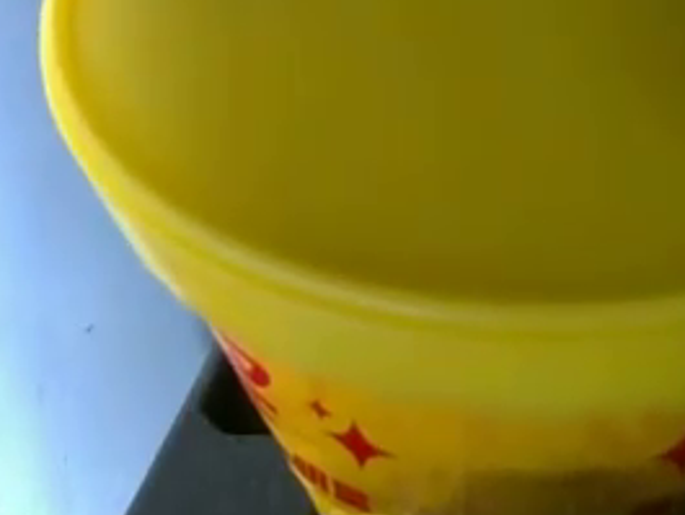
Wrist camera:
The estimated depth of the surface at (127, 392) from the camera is 0.283 meters.
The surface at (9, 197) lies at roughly 0.333 meters from the camera.
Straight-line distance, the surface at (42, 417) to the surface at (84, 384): 0.016 meters.
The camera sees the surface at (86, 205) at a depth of 0.327 meters.
